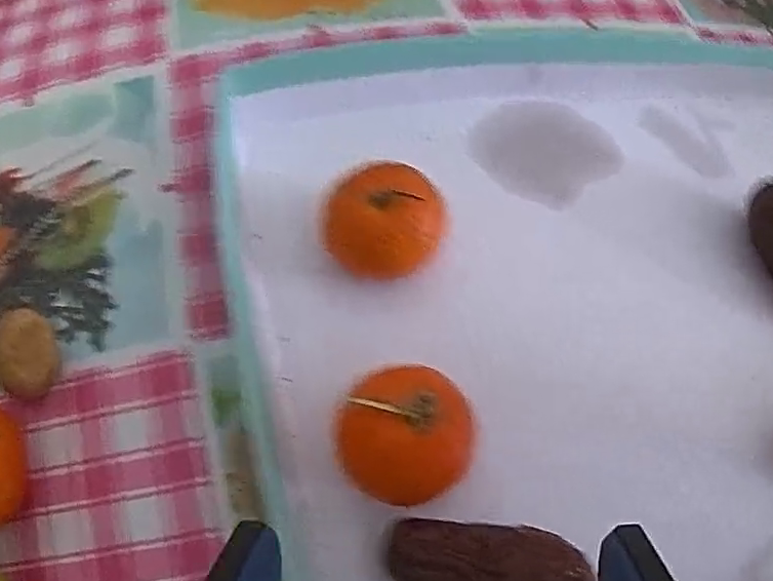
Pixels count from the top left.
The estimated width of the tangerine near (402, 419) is 3.5 centimeters.
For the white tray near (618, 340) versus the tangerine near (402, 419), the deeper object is the white tray.
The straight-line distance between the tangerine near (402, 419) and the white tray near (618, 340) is 8.8 centimeters.
